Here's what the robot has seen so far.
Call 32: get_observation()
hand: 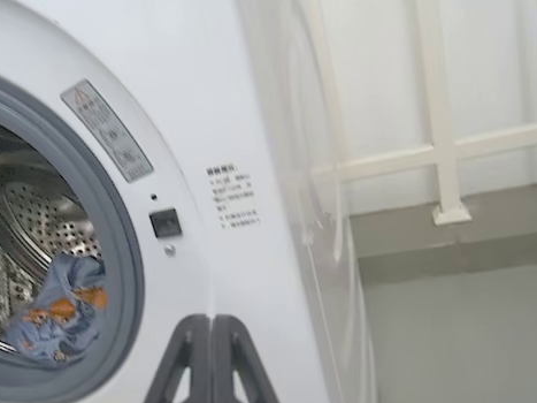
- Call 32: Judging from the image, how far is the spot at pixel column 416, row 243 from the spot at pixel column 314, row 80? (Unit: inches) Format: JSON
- {"result_in": 22.0}
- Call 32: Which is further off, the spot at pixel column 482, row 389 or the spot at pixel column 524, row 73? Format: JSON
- {"result": "spot at pixel column 524, row 73"}
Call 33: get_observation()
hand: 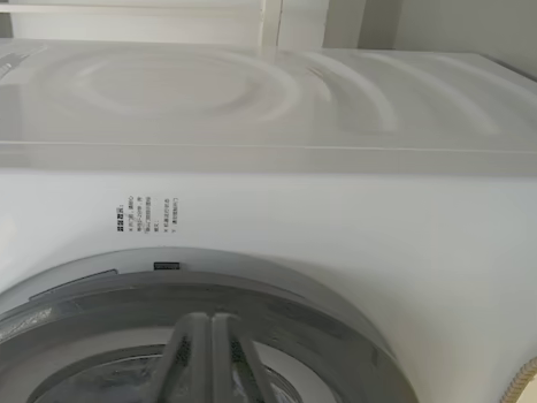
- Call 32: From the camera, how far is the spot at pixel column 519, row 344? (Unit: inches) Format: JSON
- {"result_in": 33.8}
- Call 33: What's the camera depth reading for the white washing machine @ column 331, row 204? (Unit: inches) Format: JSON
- {"result_in": 15.9}
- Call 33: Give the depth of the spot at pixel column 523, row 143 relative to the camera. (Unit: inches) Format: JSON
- {"result_in": 18.3}
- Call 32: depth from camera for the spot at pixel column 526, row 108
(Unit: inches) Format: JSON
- {"result_in": 40.3}
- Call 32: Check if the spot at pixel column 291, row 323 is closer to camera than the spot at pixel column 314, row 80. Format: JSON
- {"result": true}
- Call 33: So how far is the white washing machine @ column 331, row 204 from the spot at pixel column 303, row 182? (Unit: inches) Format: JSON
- {"result_in": 1.1}
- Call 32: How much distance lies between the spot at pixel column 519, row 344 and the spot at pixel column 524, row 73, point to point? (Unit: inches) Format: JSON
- {"result_in": 17.6}
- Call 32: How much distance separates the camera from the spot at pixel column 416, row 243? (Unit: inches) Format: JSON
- {"result_in": 41.6}
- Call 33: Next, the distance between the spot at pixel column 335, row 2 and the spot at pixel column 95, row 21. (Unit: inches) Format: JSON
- {"result_in": 16.3}
